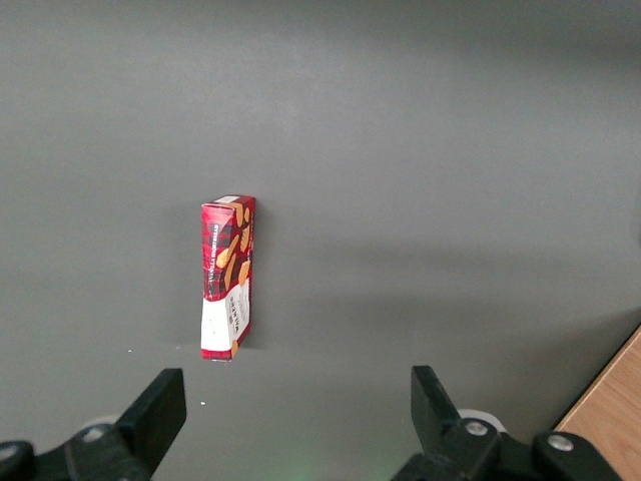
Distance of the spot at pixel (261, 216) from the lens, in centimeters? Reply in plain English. About 56.3 centimetres.
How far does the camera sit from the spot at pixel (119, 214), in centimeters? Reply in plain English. Around 53.2 centimetres.
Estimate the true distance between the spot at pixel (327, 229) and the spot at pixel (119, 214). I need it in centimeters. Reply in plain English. About 28.6 centimetres apart.
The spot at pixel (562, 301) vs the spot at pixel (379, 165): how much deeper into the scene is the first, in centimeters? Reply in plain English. By about 8.1 centimetres.
